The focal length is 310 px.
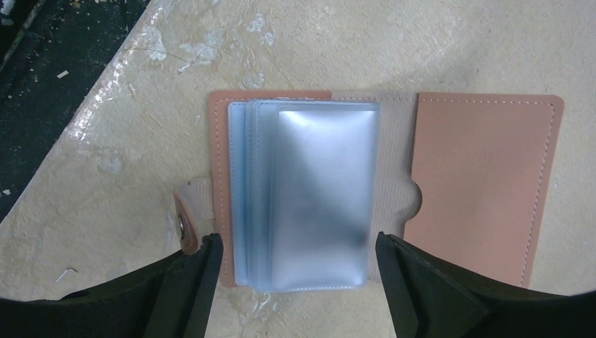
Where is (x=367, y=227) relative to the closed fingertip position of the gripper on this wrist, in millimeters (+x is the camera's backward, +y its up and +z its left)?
(-11, 8, -35)

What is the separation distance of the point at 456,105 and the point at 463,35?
0.038m

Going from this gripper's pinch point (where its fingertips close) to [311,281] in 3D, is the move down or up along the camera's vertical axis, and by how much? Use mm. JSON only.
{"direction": "down", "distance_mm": 20}

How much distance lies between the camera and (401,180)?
0.172 metres

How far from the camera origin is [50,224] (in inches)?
5.67

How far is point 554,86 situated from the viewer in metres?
0.175

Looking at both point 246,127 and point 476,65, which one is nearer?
point 246,127

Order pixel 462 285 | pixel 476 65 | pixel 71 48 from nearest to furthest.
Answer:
1. pixel 462 285
2. pixel 71 48
3. pixel 476 65

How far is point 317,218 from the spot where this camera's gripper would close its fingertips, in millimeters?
17

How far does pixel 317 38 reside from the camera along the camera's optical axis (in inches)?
5.67

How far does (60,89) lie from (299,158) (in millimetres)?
108

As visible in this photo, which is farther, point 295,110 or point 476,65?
point 476,65

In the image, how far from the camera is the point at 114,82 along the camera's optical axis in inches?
5.25

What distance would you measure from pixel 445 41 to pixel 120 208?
184 millimetres

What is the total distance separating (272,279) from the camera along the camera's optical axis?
6.05 inches

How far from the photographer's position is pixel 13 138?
0.132m

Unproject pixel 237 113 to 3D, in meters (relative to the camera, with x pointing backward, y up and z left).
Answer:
(-0.141, 0.027, 0.030)

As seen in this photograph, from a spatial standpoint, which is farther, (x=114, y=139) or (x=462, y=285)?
(x=114, y=139)

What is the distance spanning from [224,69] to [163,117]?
0.119ft

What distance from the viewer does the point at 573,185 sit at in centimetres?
19.8

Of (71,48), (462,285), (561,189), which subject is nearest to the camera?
(462,285)

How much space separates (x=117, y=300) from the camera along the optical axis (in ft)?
0.217

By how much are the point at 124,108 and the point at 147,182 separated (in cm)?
3.6

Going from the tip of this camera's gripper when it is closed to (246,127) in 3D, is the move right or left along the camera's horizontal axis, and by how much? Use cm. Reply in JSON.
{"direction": "left", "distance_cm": 2.4}

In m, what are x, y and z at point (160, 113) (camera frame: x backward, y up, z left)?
(-0.140, 0.027, 0.066)

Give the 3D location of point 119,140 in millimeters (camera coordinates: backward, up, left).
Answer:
(-140, 15, 85)

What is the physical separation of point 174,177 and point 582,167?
24.8 cm
